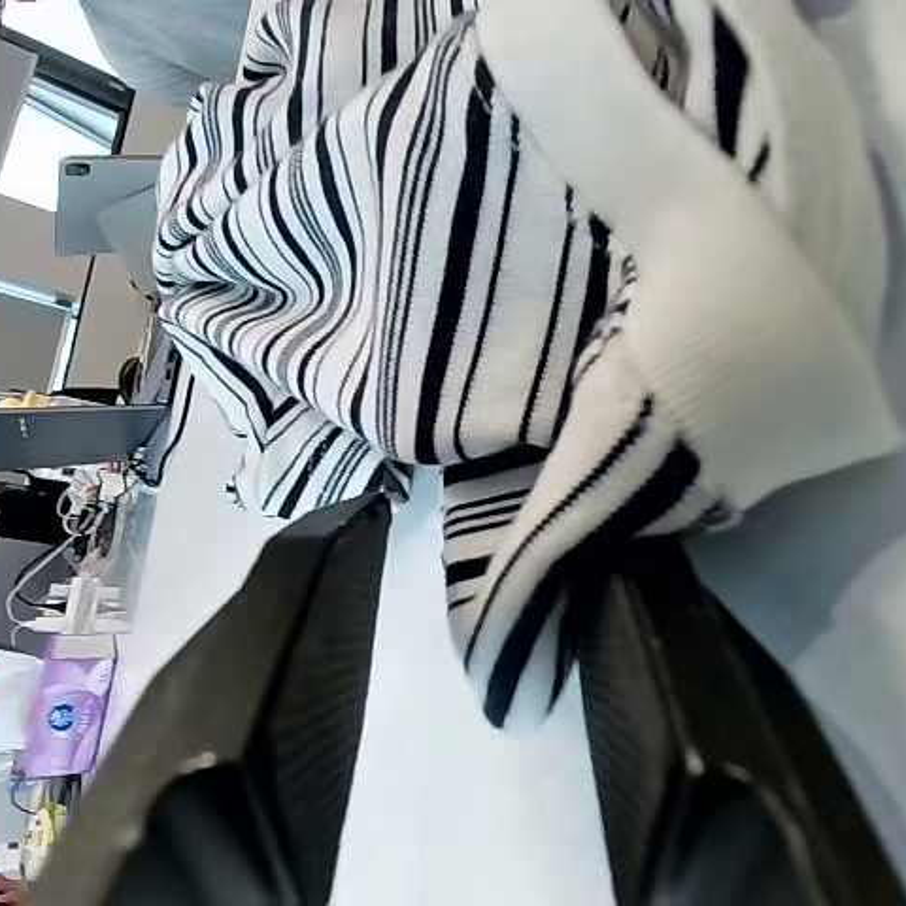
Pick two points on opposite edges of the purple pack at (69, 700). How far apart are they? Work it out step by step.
Actual size ≈ 11.4 cm
Endpoints: (54, 776), (78, 659)
Size in the image = sqrt((78 - 54)^2 + (776 - 659)^2) = 119 px
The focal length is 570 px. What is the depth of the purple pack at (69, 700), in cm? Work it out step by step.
Depth = focal length * actual size / size in the image = 570 * 11.4 / 119 = 54.6 cm
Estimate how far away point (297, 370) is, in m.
0.135
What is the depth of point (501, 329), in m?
0.086
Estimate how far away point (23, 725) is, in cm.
57.9
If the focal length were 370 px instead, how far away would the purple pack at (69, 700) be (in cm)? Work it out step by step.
Depth = focal length * actual size / size in the image = 370 * 11.4 / 119 = 35.4 cm
